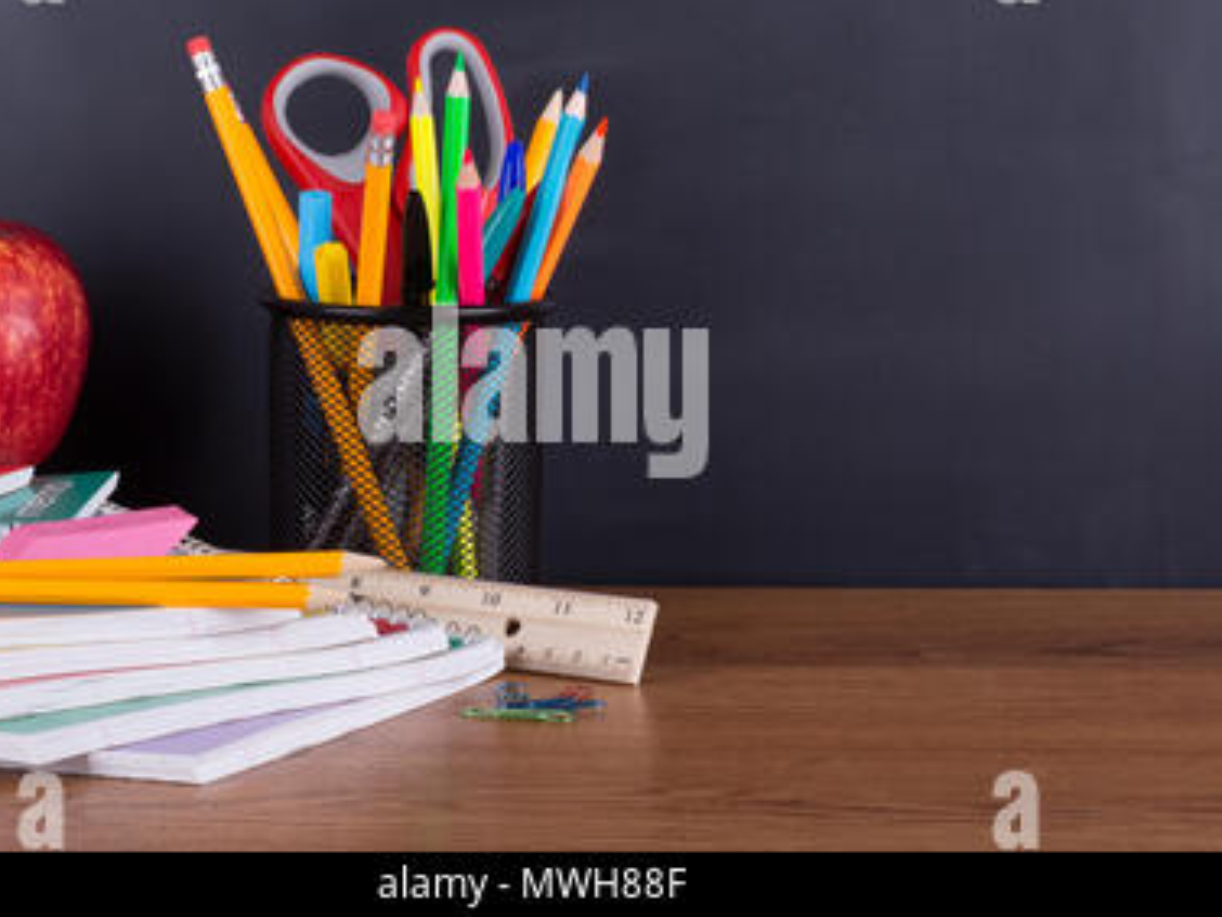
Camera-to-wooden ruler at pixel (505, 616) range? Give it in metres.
0.833 m
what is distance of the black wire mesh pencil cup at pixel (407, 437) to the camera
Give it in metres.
0.870 m
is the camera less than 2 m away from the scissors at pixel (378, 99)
Yes
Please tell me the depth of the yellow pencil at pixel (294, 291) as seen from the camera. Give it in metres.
0.887 m
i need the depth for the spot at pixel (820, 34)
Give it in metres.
0.965 m
